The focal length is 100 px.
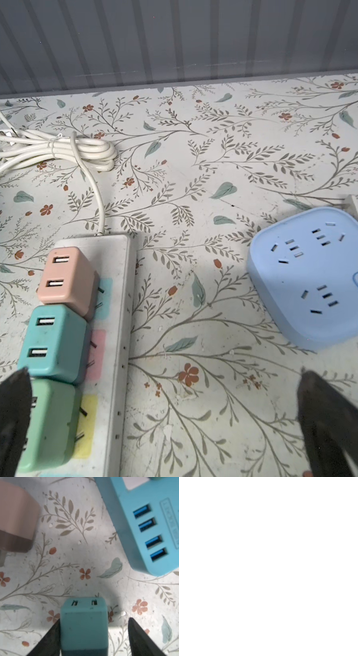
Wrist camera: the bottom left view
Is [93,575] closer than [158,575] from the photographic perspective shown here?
No

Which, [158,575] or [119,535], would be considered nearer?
[158,575]

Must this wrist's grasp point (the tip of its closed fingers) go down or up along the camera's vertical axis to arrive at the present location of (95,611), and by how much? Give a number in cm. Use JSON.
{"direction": "up", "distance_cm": 1.8}

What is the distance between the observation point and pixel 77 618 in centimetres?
8.0

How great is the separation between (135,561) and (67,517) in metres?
0.07

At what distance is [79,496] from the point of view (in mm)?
97

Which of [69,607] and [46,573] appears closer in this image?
[69,607]

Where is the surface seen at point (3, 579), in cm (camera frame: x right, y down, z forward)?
(-8.7, 1.2, 10.7)

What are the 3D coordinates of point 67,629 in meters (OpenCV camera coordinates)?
(-0.017, 0.046, 0.080)

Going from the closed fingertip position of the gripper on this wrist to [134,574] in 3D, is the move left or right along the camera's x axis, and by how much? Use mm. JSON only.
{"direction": "right", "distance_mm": 42}

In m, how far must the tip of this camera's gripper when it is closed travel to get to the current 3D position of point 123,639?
0.04

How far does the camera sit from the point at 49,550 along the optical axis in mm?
103

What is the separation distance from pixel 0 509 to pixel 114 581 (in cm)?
10.7

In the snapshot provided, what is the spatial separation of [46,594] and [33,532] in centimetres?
5.8

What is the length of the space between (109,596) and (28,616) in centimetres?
8.8

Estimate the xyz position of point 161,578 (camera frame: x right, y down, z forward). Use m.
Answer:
(0.077, 0.012, 0.102)

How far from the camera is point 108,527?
0.324 ft

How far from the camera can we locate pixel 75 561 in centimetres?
10.3

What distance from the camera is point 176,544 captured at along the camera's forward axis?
0.227 feet

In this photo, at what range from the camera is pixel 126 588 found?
0.342 ft

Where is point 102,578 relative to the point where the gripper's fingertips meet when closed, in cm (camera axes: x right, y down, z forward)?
(0.9, -4.0, 1.0)

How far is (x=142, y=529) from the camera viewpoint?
0.233 ft

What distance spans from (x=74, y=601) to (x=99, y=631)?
0.03 meters

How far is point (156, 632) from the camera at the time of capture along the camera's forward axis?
0.11 metres
